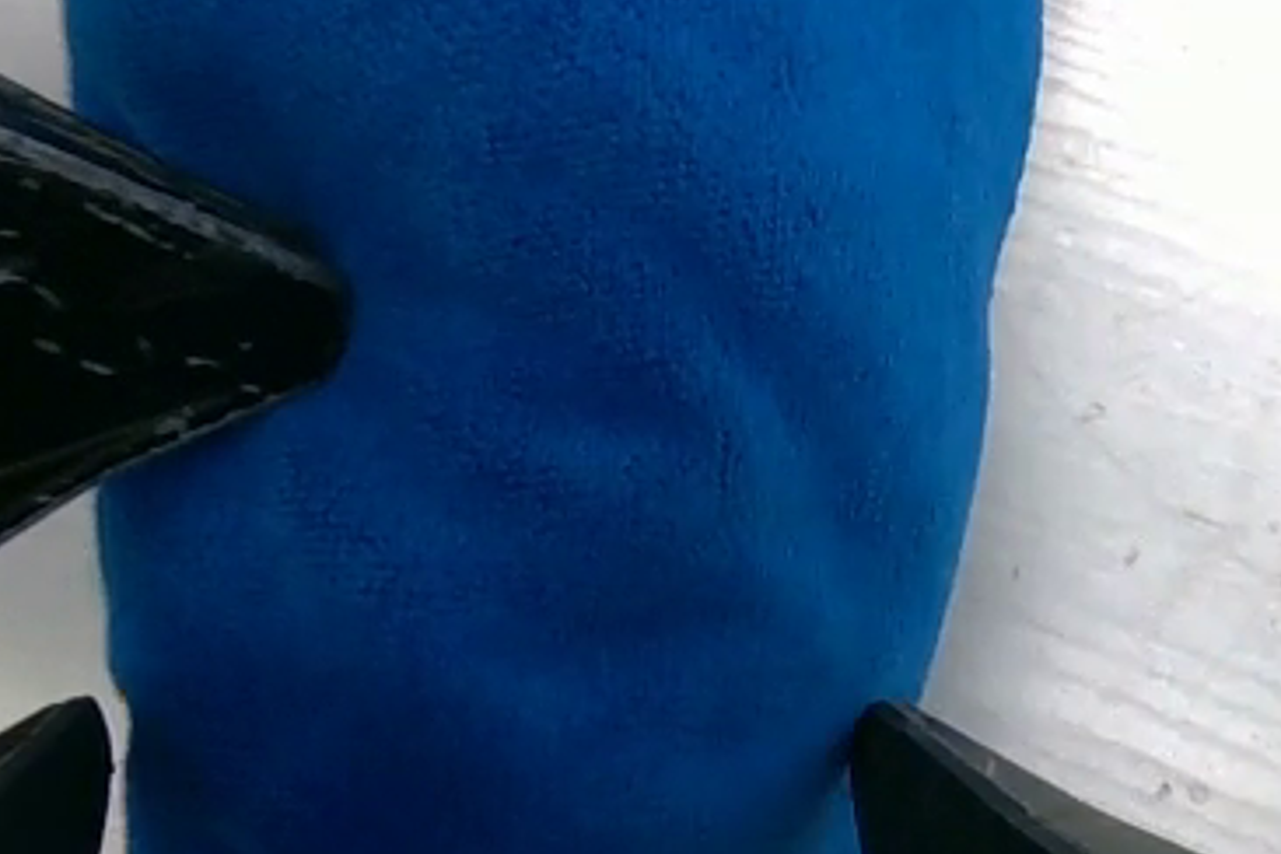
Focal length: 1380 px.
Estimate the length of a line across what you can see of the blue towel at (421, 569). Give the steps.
Real size ≈ 9.2 cm
Opposite edges: (109, 591), (961, 531)
Size in pixels = √((961 − 109)² + (591 − 531)²) = 854 px
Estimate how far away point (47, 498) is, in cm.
12.9
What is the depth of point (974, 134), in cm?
14.0
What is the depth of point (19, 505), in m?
0.128
